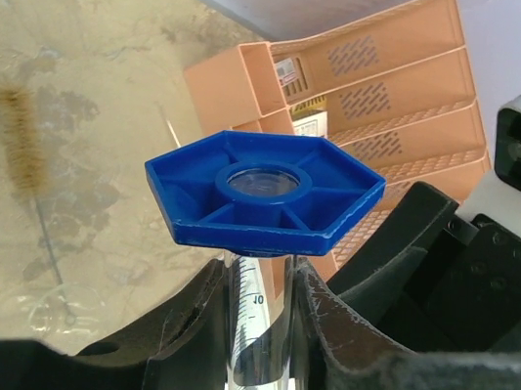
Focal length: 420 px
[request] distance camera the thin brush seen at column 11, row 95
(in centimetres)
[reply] Roughly 33.7 centimetres from the viewpoint.
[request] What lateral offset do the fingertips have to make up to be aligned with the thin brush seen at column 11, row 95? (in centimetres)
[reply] 21.3 centimetres left to line up with the thin brush seen at column 11, row 95.
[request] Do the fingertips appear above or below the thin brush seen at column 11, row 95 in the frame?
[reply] The fingertips appear below the thin brush seen at column 11, row 95 in the frame.
